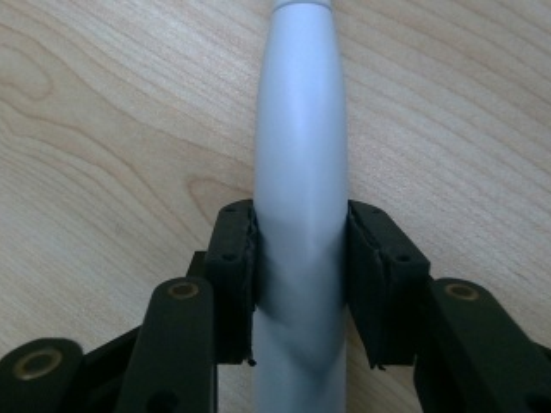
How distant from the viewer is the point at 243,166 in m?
0.113

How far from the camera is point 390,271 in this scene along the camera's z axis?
71 millimetres

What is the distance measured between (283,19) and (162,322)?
0.228ft

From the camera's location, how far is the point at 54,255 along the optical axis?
11.7 centimetres

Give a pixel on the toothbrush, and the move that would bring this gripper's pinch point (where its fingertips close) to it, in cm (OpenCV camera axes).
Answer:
[298, 172], offset (-0.1, -1.4, -3.1)

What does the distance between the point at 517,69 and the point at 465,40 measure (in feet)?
0.055

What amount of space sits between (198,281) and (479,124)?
0.090m

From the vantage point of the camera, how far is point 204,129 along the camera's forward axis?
0.113m

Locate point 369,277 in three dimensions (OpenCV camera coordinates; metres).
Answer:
(0.019, 0.015, 0.077)

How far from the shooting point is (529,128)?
0.353 feet

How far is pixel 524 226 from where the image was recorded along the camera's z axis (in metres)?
0.108

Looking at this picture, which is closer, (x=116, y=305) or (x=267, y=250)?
(x=267, y=250)

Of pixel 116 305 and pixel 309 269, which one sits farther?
pixel 116 305

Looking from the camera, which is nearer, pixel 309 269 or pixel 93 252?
pixel 309 269

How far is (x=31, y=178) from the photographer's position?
4.59 inches

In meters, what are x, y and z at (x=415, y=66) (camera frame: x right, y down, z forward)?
(0.041, -0.041, 0.109)

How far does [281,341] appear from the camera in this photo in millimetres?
84

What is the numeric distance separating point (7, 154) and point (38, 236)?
0.093ft
